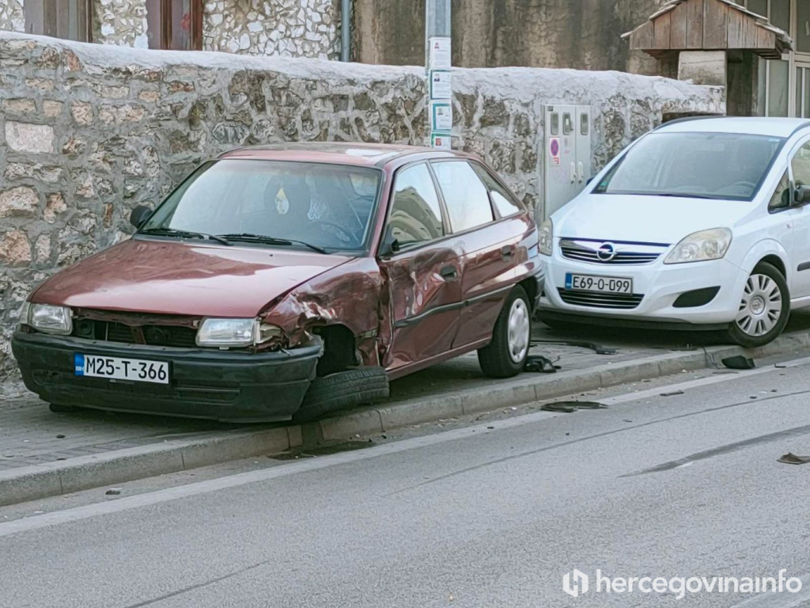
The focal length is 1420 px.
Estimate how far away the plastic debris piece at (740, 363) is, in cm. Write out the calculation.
Edge pixels: (721, 362), (754, 362)
Physical size ≈ 26.4 cm
Size in pixels = 754 − 721 = 33 px
Depth = focal length × physical size / size in pixels = 1420 × 26.4 / 33 = 1136.0 cm
